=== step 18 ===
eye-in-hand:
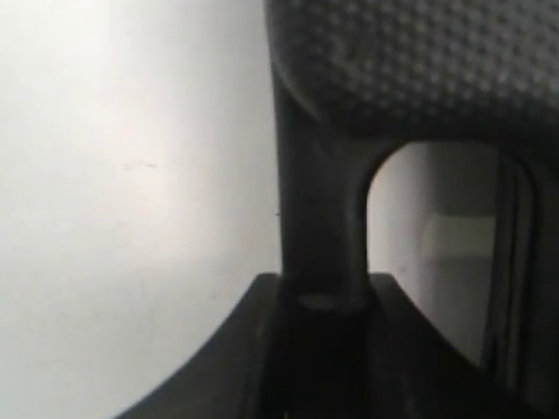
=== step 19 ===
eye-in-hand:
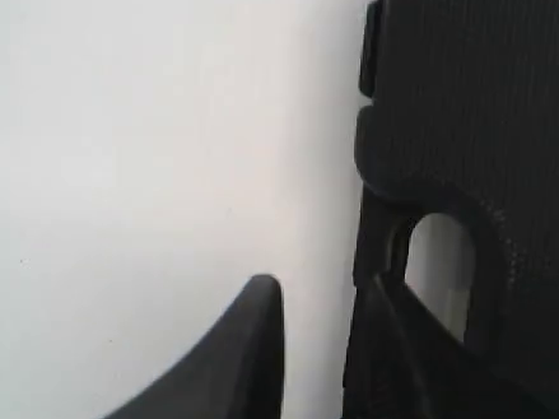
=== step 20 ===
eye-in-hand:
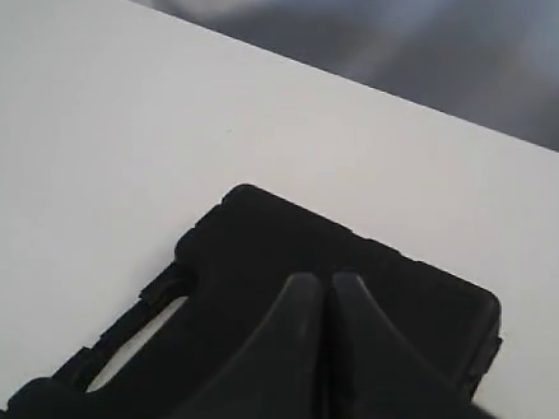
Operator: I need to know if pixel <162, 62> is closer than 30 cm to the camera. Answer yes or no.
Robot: no
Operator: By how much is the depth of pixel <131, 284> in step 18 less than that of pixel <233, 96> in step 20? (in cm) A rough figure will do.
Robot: 50 cm
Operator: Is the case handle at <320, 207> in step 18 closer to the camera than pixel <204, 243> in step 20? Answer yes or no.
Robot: yes
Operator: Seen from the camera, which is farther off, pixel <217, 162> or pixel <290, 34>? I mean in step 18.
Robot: pixel <217, 162>
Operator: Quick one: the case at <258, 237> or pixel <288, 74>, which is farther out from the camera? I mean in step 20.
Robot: pixel <288, 74>
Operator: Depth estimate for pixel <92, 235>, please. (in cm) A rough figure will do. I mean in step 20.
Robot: 53 cm
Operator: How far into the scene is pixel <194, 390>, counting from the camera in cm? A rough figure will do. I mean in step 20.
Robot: 36 cm
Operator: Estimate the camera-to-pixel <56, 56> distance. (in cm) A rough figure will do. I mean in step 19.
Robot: 28 cm
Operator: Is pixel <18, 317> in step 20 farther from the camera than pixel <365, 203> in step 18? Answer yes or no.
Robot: yes
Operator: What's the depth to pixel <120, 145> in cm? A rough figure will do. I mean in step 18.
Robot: 13 cm
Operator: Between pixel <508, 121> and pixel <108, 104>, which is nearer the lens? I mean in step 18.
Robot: pixel <508, 121>
